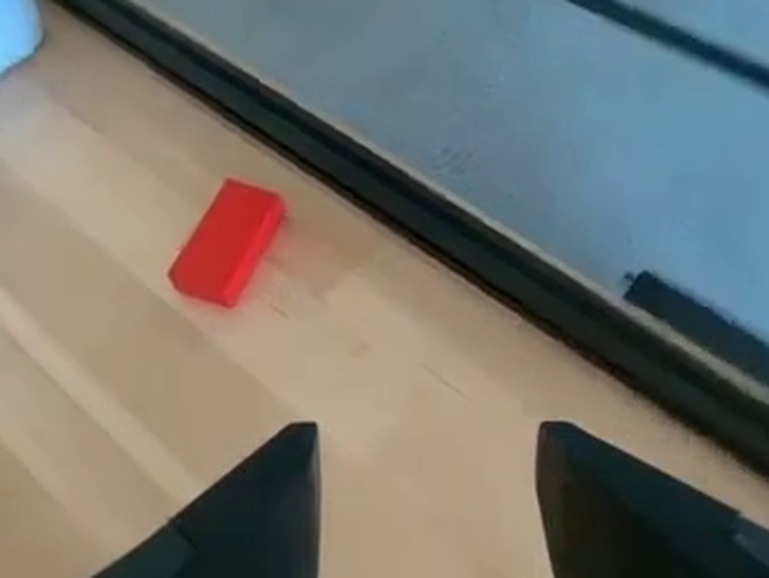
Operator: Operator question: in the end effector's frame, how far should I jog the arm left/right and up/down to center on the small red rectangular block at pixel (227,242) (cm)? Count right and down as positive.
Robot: -7.7, 3.2
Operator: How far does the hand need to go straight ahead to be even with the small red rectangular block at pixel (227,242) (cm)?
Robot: 25.6
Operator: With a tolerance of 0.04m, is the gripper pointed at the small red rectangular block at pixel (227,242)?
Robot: No
